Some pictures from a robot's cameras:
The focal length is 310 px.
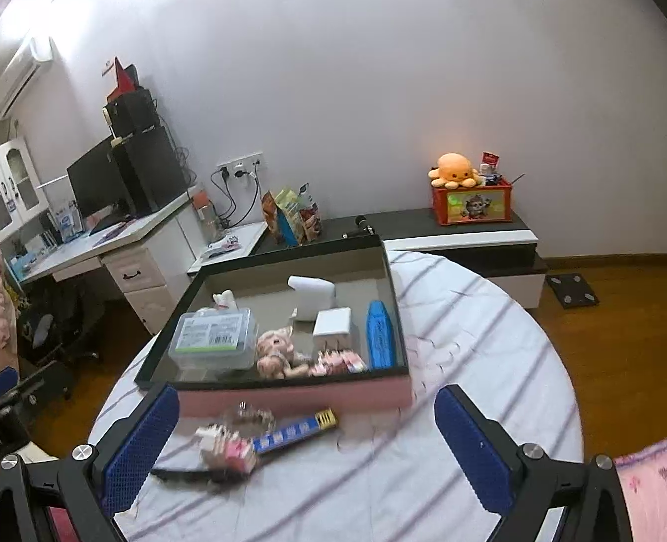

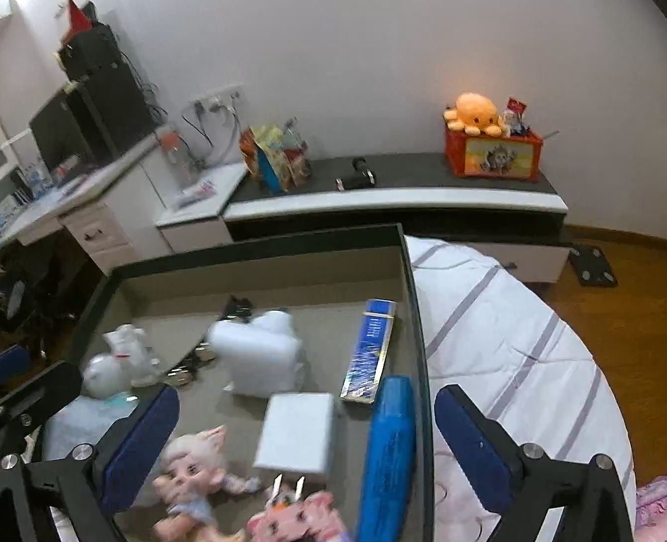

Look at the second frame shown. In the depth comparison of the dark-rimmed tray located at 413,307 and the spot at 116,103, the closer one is the dark-rimmed tray located at 413,307.
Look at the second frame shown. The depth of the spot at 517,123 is 0.890 m.
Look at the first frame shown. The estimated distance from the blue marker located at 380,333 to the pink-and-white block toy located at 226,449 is 0.193 m.
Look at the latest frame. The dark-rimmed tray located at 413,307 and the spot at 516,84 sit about 1.190 m from each other.
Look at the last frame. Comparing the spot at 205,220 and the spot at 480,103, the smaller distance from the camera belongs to the spot at 480,103.
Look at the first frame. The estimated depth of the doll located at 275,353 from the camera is 0.281 m.
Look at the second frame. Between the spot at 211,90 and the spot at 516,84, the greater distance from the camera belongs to the spot at 211,90.
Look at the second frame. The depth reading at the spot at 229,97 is 1.033 m.
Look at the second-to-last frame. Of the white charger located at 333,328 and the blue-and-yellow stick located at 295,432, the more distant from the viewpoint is the white charger.
